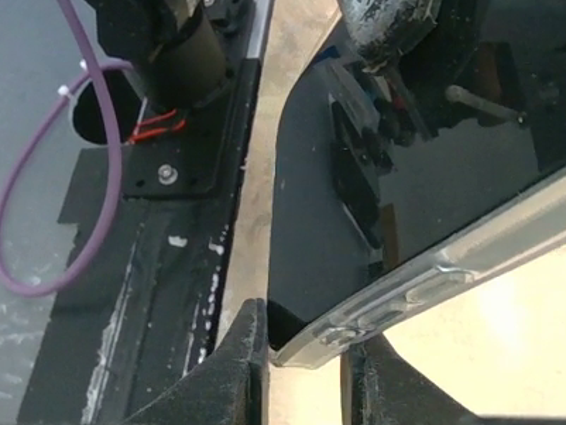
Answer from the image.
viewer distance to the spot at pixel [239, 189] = 423 millimeters
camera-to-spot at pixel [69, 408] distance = 357 millimeters
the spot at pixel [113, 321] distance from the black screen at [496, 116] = 340 millimeters
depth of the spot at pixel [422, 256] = 86 millimeters
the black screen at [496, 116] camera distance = 81 millimeters
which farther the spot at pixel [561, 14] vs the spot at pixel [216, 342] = the spot at pixel [216, 342]
